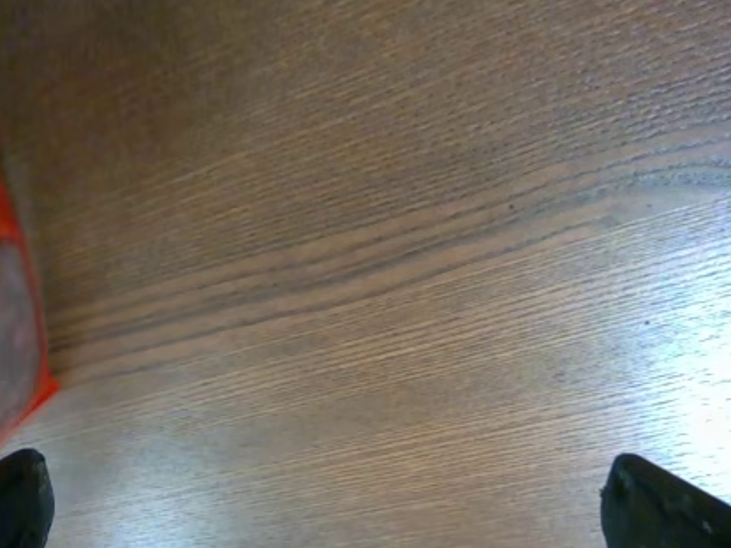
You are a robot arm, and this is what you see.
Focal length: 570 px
In this image, is pixel (395, 111) over 0.1 m away from the camera? True or false? true
Any idea how far pixel (201, 480) is from pixel (214, 455)? 0.017 m
Does pixel (201, 480) lie farther from the camera than pixel (531, 0)? True or false? true
Is the camera closer to pixel (520, 224) than to pixel (214, 455)? True or false? true
Depth to pixel (467, 365), please. 0.236 m
Please report the distance between the lens and pixel (254, 321). 0.239 m
